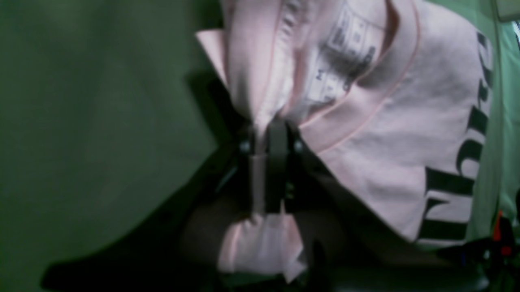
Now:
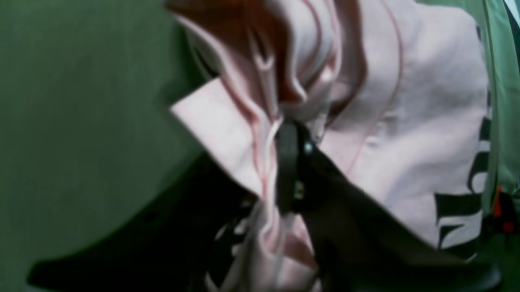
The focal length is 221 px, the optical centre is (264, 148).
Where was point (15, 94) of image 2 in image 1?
[146, 13]
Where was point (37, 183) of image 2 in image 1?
[148, 75]
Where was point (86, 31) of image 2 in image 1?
out of view
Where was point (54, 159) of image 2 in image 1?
[161, 62]
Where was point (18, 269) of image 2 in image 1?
[125, 130]
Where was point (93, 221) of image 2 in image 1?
[177, 113]
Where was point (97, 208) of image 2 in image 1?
[181, 105]
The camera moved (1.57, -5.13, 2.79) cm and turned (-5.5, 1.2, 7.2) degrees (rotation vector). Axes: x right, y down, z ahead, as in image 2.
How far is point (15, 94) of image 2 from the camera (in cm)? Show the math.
In image 1: (146, 13)
Lens distortion: too large to triangulate
Estimated depth ≈ 7.4 cm
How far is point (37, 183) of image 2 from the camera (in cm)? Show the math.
In image 1: (148, 75)
Lens distortion: small
Without the rotation = (148, 75) rotated by (5.5, -1.2, -7.2) degrees = (128, 66)
Disparity in y = 66 − 183 = -117 px
Pixels from centre = 66 − 148 = -82 px
Depth = (focal length × move down − pixels from centre × move ahead) / disparity = (221 × (-5.13) − (-82) × 2.79) / (-117) = (-1133.73 − (-228.78)) / (-117) = -904.95 / (-117) = 7.7 cm
